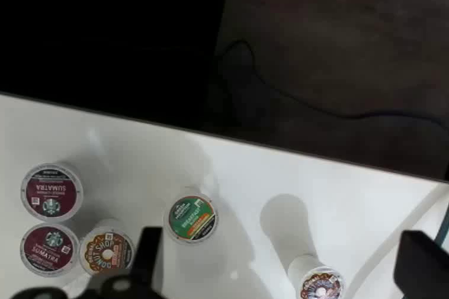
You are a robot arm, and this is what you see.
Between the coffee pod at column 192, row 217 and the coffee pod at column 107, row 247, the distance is 3 inches.
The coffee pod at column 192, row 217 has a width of 2 inches.
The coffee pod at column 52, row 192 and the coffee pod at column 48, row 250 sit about 2 inches from each other.
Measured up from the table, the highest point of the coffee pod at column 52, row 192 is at 2 inches.
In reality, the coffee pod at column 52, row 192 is 2 inches wide.
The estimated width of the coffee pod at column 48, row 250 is 2 inches.
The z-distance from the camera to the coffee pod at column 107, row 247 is 15 inches.
